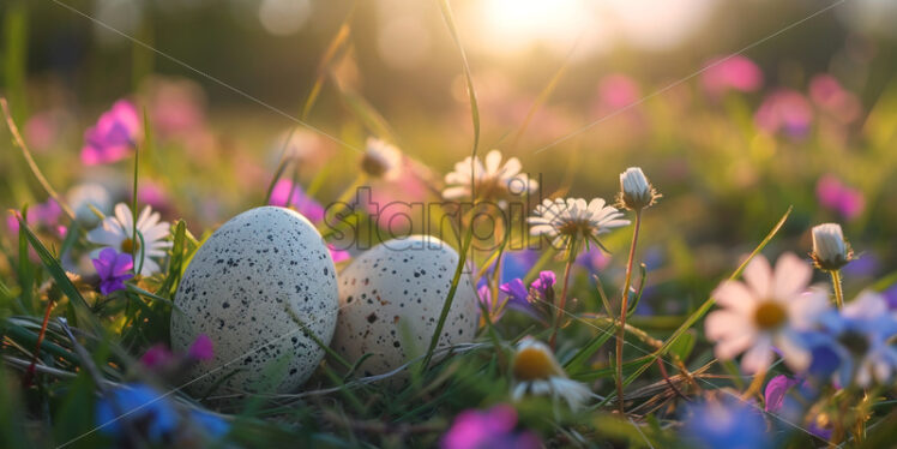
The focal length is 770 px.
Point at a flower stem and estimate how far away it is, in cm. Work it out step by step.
Position in the image: (624, 312)
Endpoints: (621, 413), (638, 209)
Size in the image = sqrt((638 - 621)^2 + (413 - 209)^2) = 205 px
Real size: about 4.2 cm
Depth = focal length * real size / size in the image = 770 * 4.2 / 205 = 15.8 cm
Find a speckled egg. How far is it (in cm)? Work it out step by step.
Position in the image: (258, 303)
Endpoints: (229, 389), (287, 209)
Size in the image = sqrt((287 - 229)^2 + (389 - 209)^2) = 189 px
Real size: about 4.3 cm
Depth = focal length * real size / size in the image = 770 * 4.3 / 189 = 17.5 cm
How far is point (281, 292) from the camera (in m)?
0.174
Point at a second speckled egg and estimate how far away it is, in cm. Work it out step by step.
Position in the image: (401, 303)
Endpoints: (332, 347), (457, 263)
Size in the image = sqrt((457 - 332)^2 + (347 - 263)^2) = 151 px
Real size: about 3.7 cm
Depth = focal length * real size / size in the image = 770 * 3.7 / 151 = 18.9 cm
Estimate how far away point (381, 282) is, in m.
0.190
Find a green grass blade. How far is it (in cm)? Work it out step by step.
Position in the image: (704, 305)
Endpoints: (627, 384), (793, 208)
Size in the image = sqrt((793 - 627)^2 + (384 - 208)^2) = 242 px
Real size: about 5.2 cm
Depth = focal length * real size / size in the image = 770 * 5.2 / 242 = 16.5 cm
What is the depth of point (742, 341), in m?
0.128
